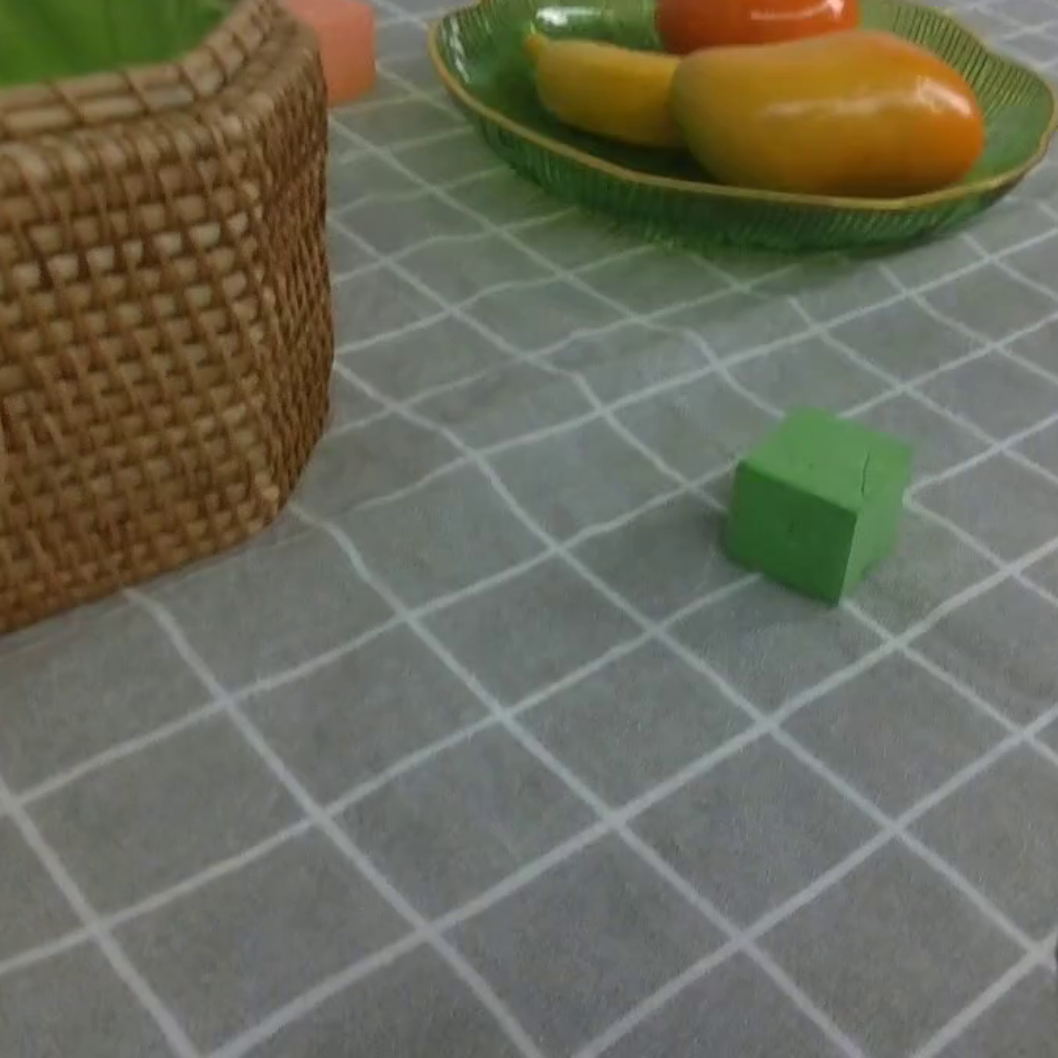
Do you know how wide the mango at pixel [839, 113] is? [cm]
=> Roughly 6.3cm.
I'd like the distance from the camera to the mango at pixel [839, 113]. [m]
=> The mango at pixel [839, 113] sits about 0.524m away.
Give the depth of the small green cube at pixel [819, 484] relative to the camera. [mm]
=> Approximately 375mm.
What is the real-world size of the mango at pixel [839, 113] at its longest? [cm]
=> Roughly 11.7cm.
